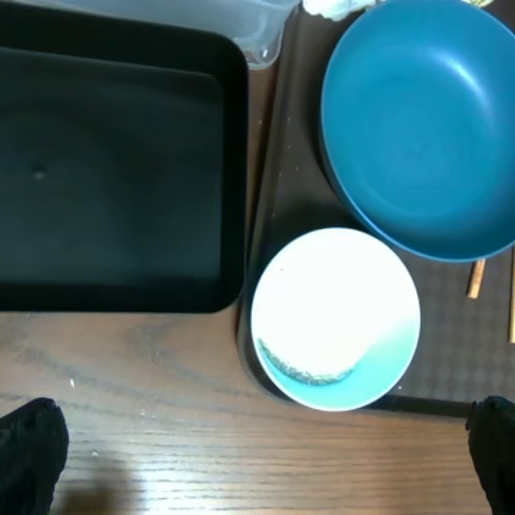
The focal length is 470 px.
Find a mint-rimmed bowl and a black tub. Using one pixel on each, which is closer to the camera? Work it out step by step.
Mint-rimmed bowl: at (336, 318), depth ≈ 34.2 cm
Black tub: at (20, 172), depth ≈ 30.5 cm
Compare the depths: 30.5 < 34.2
Closer to the camera: black tub
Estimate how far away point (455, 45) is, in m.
0.375
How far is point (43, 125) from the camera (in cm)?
31.1
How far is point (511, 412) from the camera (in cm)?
8.3
